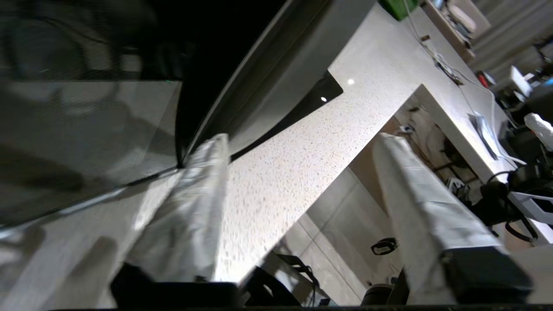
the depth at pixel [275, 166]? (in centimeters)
34.8 cm

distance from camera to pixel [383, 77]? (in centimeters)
66.6 cm

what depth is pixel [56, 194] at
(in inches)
7.9 in

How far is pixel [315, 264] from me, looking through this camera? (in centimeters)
128.1 cm

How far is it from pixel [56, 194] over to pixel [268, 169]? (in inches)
8.0 in

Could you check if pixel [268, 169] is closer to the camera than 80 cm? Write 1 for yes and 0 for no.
1

